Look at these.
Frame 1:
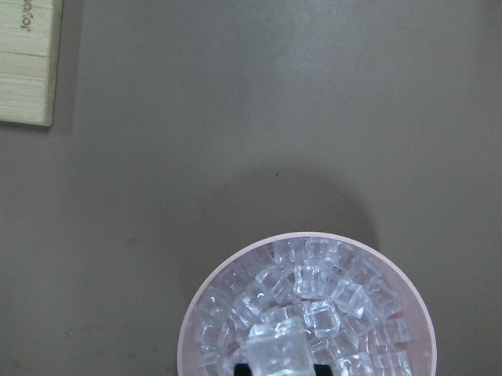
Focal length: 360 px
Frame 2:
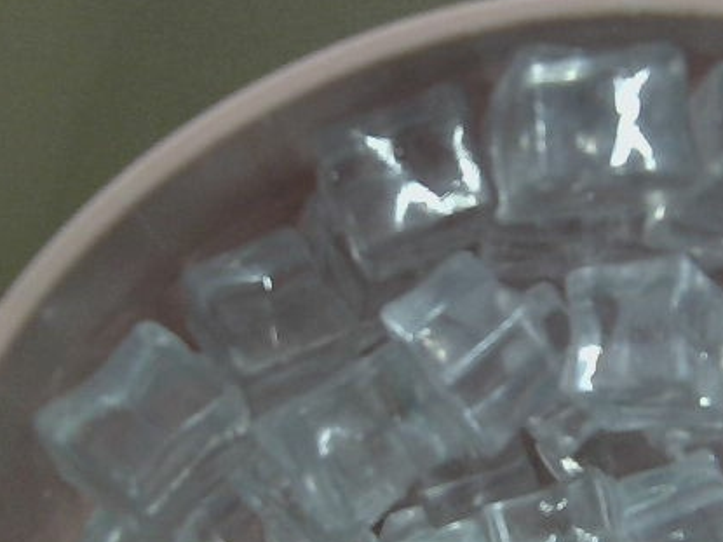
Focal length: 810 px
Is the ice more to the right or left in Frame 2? Left.
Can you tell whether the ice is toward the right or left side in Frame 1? Right.
